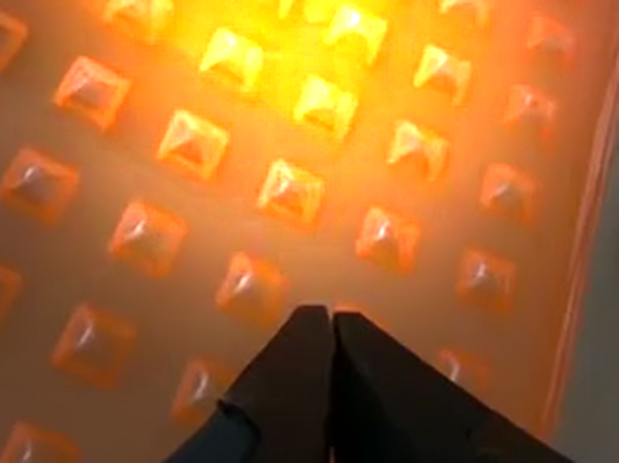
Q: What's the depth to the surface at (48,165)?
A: About 0.120 m.
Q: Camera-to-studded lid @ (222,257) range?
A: About 0.128 m.
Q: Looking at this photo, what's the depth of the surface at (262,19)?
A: About 0.142 m.
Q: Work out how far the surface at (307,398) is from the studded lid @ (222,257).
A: About 0.055 m.
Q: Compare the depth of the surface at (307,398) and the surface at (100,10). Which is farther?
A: The surface at (100,10).
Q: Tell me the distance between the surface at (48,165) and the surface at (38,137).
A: About 0.005 m.
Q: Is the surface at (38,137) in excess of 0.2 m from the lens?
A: No.
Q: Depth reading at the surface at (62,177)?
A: About 0.121 m.
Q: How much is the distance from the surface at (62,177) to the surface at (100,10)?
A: About 0.031 m.
